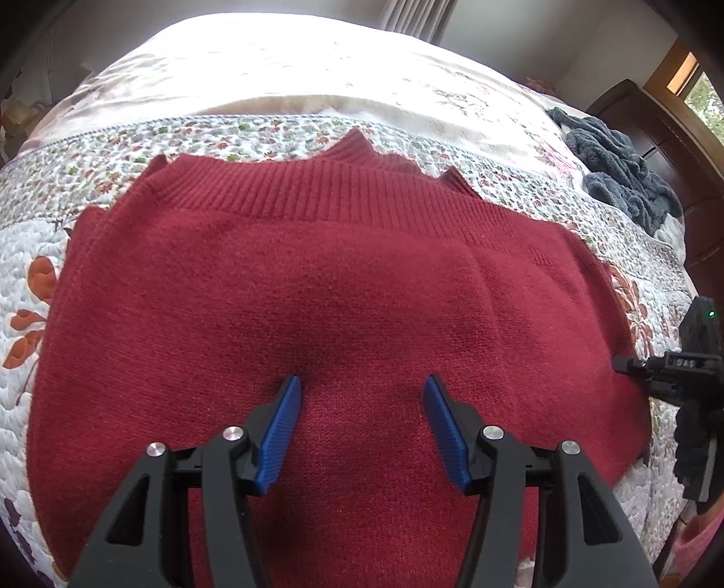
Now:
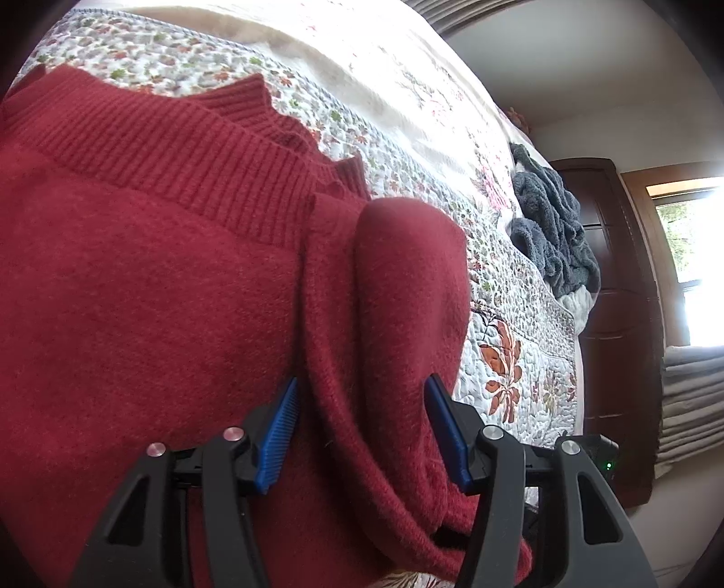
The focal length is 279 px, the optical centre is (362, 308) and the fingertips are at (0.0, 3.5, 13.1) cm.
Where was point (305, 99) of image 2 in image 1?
[390, 139]
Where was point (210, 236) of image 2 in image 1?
[397, 238]
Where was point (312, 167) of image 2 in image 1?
[433, 183]
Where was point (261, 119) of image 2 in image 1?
[375, 160]
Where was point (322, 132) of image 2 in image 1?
[415, 159]
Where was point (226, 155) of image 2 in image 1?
[374, 188]
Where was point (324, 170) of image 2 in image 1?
[438, 183]
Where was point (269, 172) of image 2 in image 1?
[409, 192]
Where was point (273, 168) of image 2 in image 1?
[410, 190]
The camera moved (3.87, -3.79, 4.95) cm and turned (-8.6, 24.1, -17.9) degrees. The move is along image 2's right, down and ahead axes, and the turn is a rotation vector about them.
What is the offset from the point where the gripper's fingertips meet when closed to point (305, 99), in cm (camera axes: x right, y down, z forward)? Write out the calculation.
Same point in image 1: (390, 139)
Lens distortion: too large to triangulate
Depth ≈ 18.5 cm
Right of the camera ≈ -4.9 cm
Down from the camera ≈ -17.9 cm
From the fingertips = (right, down, depth) − fingertips = (-4.9, -17.9, 18.5) − (0.0, 3.5, 13.1) = (-4.9, -21.4, 5.4) cm
Between the fingers? no
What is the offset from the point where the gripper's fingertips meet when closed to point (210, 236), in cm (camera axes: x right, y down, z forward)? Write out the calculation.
Same point in image 1: (397, 238)
Lens distortion: too large to triangulate
Depth ≈ 11.1 cm
Right of the camera ≈ -7.0 cm
Down from the camera ≈ -3.3 cm
From the fingertips = (right, down, depth) − fingertips = (-7.0, -3.3, 11.1) − (0.0, 3.5, 13.1) = (-7.0, -6.8, -2.0) cm
Between the fingers? no
